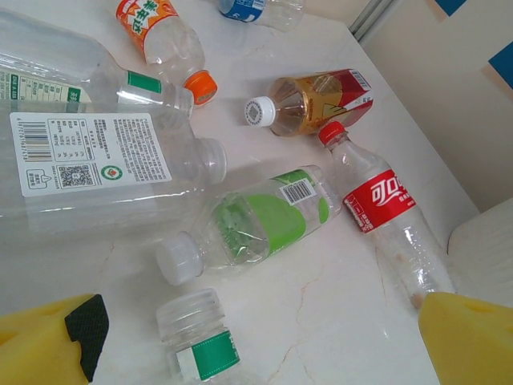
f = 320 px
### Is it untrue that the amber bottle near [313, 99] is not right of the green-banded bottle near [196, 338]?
Yes

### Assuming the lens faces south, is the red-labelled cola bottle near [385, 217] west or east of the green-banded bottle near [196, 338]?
West

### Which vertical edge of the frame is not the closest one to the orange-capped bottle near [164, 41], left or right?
Right

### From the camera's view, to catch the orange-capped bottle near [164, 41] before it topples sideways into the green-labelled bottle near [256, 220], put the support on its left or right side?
Right

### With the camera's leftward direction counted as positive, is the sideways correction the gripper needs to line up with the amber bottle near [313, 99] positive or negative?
Negative

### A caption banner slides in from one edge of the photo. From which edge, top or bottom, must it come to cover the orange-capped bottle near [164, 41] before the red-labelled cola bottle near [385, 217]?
Top

